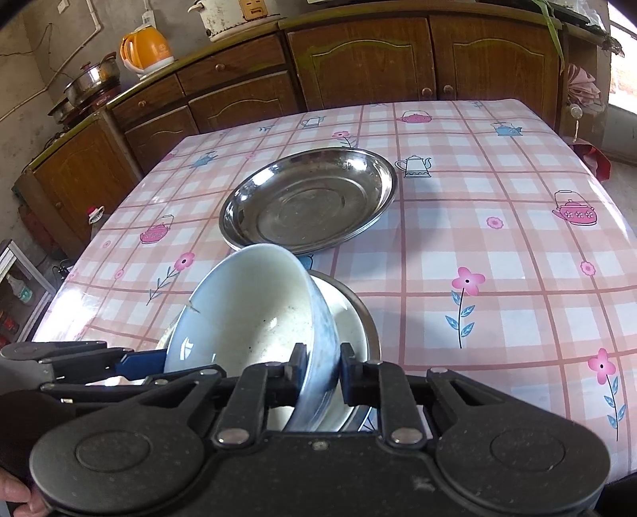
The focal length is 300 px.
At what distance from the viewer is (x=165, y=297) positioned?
32.1cm

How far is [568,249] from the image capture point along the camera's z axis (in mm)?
225

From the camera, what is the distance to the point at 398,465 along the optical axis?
4.7cm

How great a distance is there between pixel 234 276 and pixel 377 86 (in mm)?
732

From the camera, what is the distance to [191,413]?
62 mm

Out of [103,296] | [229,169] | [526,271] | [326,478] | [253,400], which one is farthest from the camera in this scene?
[229,169]

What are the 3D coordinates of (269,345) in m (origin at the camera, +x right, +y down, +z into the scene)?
(-0.029, 0.040, 0.172)

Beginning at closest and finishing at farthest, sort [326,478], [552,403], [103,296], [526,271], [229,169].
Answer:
[326,478] < [552,403] < [526,271] < [103,296] < [229,169]

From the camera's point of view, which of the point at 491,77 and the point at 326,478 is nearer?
the point at 326,478

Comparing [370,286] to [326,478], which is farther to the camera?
[370,286]

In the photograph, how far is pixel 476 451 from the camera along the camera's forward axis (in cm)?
4.6

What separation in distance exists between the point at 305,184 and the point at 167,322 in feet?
0.81

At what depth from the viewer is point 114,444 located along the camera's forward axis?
44mm

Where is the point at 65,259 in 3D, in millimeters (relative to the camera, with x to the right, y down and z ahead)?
(-1611, -125, 1370)

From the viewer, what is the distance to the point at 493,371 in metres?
0.18

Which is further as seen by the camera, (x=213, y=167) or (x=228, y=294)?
(x=213, y=167)

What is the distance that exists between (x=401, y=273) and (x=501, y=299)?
0.10m

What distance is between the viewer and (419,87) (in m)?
0.63

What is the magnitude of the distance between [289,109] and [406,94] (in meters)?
0.34

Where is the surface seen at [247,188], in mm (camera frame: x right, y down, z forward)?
(-97, -123, 383)

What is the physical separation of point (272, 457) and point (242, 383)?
0.03m

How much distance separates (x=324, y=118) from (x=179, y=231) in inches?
14.82

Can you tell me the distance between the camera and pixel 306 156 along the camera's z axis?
398 millimetres
